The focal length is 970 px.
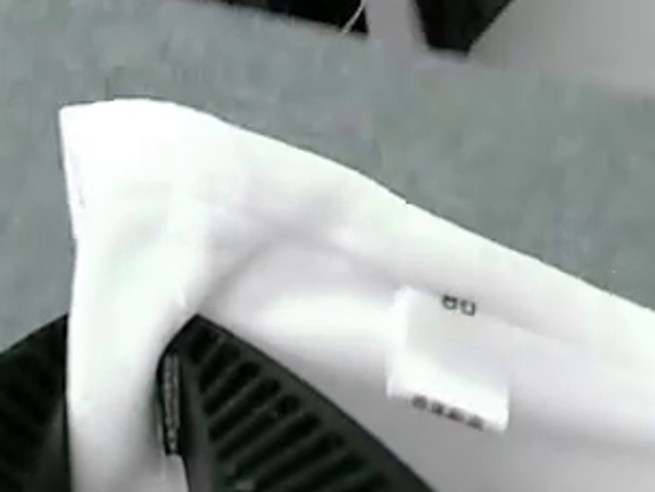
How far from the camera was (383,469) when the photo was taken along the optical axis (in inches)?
3.98

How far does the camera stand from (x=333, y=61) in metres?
0.559

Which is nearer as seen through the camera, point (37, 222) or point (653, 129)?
point (37, 222)

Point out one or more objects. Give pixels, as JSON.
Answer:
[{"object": "white shirt", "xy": [245, 278]}]

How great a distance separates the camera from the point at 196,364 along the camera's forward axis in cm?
12.4

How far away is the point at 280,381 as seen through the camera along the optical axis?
116 mm

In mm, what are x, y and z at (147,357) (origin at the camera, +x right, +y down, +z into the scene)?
(-23, 15, 127)

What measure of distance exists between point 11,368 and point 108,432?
0.016 m

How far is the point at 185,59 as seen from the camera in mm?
529

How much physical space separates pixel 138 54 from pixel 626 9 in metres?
0.617

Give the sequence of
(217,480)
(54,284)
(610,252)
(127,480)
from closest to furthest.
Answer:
(217,480), (127,480), (54,284), (610,252)

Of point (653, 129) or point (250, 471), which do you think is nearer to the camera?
point (250, 471)

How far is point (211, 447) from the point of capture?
0.107 m

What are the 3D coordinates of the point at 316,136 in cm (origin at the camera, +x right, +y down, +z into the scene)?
(-0.5, -5.9, 52.5)

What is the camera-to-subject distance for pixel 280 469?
0.102 m

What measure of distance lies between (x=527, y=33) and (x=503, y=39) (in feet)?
0.136

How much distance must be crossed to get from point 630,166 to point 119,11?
30.0cm

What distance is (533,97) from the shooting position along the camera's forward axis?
58.6 cm
